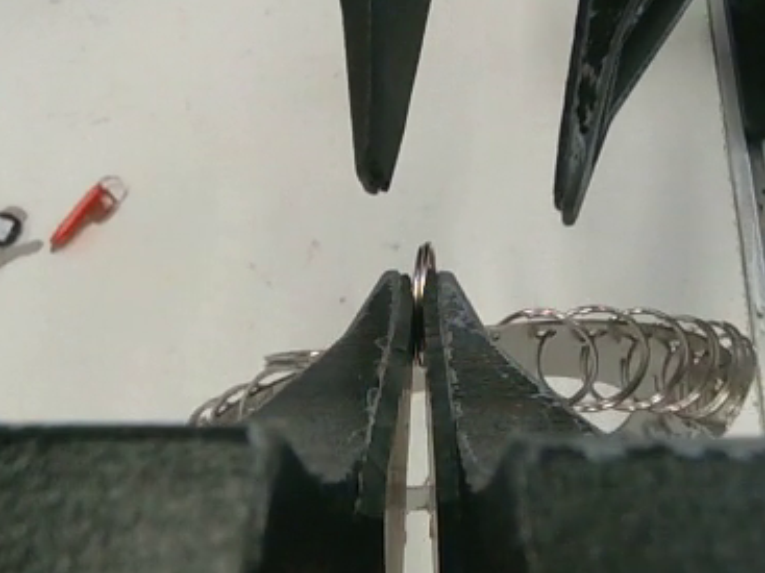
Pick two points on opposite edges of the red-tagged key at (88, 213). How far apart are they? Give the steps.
Real span: about 6.0 cm
Edges: (52, 250), (119, 182)
Apparent span = sqrt((119 - 52)^2 + (250 - 182)^2) = 95 px
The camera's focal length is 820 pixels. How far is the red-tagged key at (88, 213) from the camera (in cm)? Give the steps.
Depth = focal length * real span / apparent span = 820 * 6.0 / 95 = 51.8 cm
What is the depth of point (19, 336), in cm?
49.7
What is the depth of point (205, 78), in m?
0.574
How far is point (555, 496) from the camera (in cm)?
3.3
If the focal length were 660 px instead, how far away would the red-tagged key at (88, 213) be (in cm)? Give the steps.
Depth = focal length * real span / apparent span = 660 * 6.0 / 95 = 41.7 cm
